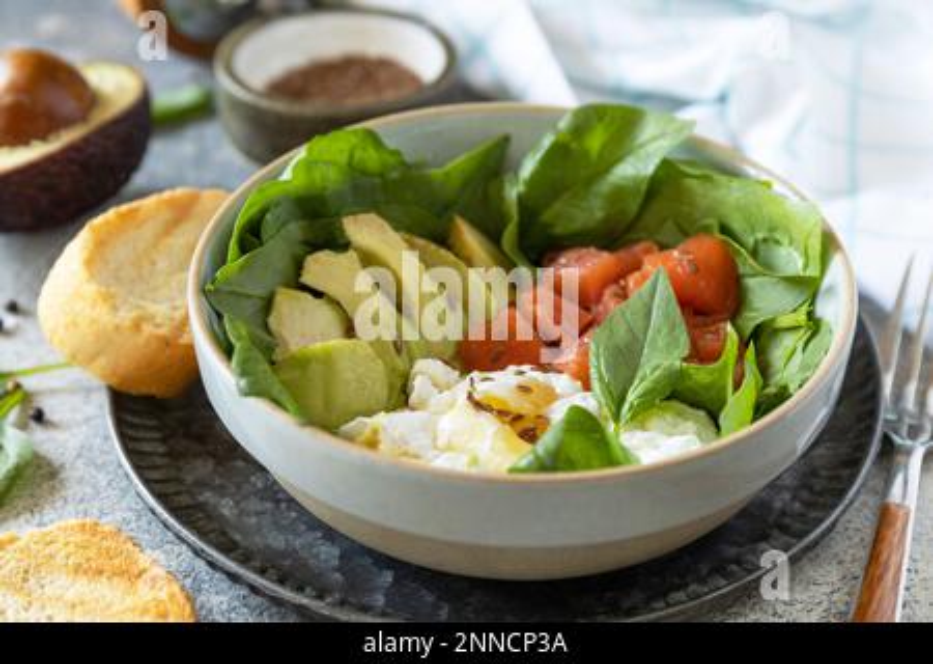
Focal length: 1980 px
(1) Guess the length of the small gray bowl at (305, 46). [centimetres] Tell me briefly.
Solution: Roughly 9.3cm at its longest.
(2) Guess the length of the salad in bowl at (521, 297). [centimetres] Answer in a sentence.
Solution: It's 18.2cm long.
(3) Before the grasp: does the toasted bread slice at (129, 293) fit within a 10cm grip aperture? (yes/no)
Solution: yes
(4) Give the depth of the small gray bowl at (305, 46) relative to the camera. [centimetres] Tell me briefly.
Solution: Around 79.1cm.
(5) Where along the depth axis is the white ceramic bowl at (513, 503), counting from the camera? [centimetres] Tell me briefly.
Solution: Estimated at 50.2cm.
